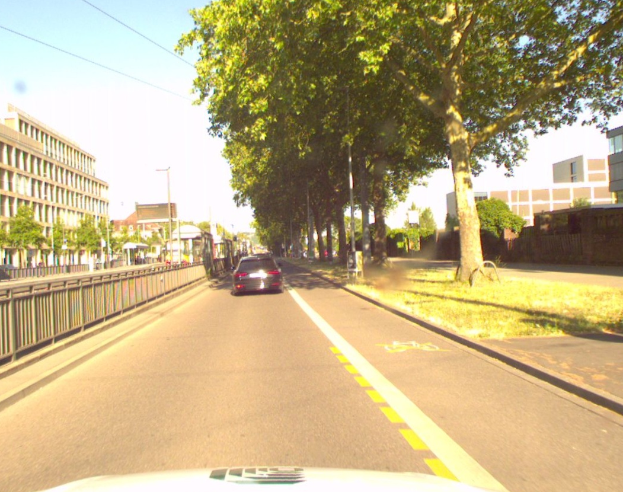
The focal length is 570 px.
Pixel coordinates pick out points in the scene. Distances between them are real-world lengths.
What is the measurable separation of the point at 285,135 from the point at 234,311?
9504 millimetres

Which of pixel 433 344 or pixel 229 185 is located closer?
pixel 433 344

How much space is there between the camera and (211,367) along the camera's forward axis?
771 centimetres

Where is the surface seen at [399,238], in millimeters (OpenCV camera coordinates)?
(9167, -765, 64812)

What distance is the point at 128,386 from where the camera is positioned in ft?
21.6

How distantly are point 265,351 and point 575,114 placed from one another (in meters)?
19.8

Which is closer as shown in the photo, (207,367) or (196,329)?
(207,367)

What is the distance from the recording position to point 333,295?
19351 millimetres

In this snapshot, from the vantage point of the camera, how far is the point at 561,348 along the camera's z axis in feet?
27.0

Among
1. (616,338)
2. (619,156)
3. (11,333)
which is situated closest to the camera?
(11,333)

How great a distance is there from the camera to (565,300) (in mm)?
13111

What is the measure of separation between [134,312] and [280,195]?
51.6 meters

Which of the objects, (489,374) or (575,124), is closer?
(489,374)

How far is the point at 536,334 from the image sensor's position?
30.9 ft

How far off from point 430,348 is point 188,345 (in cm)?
392

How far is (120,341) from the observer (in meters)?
9.99

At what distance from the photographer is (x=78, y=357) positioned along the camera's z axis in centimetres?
792

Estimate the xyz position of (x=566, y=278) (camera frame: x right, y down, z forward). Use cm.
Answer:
(827, 107, 2008)

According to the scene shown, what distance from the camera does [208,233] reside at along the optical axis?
36.6 metres

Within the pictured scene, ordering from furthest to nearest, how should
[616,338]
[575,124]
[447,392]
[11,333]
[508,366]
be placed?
[575,124] → [616,338] → [508,366] → [11,333] → [447,392]

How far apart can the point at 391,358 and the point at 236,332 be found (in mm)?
3755

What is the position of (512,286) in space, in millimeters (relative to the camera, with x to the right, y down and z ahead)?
(5678, 1170, 17443)

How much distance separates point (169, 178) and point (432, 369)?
16063 mm
